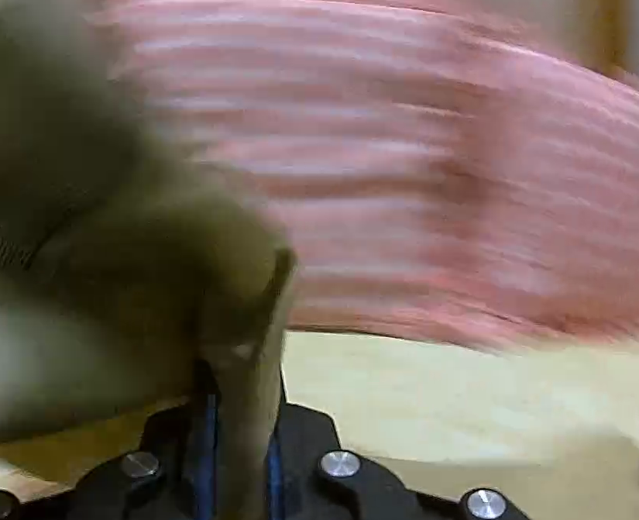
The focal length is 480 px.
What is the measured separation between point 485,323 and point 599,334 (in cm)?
19.4

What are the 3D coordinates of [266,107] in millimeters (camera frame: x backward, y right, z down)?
(-508, -56, -169)

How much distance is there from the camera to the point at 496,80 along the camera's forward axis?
1.915ft

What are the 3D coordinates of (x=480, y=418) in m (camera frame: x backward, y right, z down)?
(-0.394, 0.148, 0.139)

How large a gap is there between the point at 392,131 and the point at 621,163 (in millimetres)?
359

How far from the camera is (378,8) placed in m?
0.562

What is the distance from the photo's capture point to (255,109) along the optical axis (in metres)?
0.505

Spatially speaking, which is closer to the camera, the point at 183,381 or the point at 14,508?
the point at 14,508

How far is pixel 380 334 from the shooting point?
0.531 m

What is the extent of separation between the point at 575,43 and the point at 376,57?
1.387ft

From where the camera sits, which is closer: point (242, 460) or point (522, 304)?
point (242, 460)

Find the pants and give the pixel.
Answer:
(104,214)

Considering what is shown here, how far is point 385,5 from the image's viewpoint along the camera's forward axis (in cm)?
57.1

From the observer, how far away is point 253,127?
505 millimetres

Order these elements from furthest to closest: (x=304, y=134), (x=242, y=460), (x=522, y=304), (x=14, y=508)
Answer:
(x=522, y=304) > (x=304, y=134) > (x=242, y=460) > (x=14, y=508)

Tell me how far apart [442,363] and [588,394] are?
16.9 cm

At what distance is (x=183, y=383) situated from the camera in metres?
0.098

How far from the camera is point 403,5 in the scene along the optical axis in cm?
57.8
